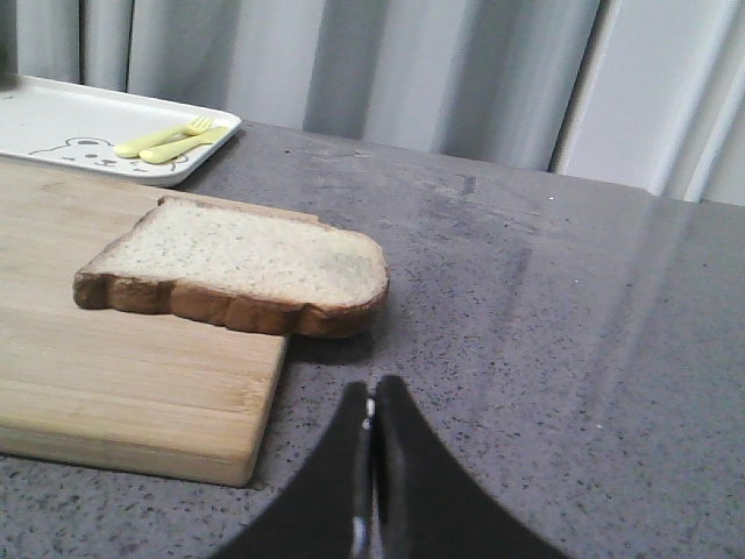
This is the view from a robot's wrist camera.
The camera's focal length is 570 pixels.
Relative to the end effector, the cutting board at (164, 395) falls on the left.
To be in line with the bread, the fingertips should slide 6.8 centimetres to the left.
